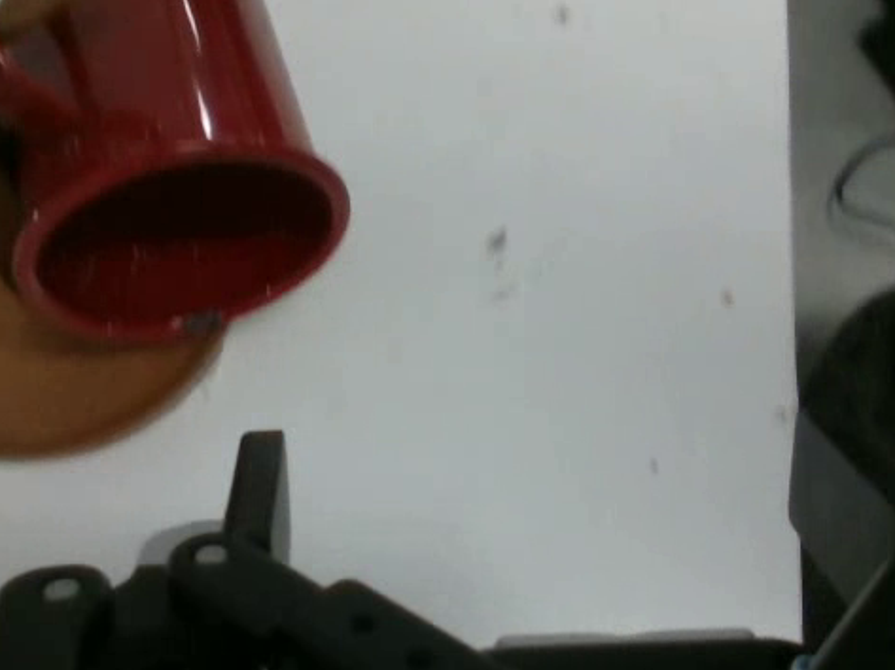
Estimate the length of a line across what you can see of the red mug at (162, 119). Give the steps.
Real size ≈ 8.2 cm
Endpoints: (17, 164), (288, 81)
Size in the image = √((288 - 17)² + (164 - 81)²) = 283 px
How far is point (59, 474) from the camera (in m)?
0.401
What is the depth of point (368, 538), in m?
0.396
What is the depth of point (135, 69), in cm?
31.5
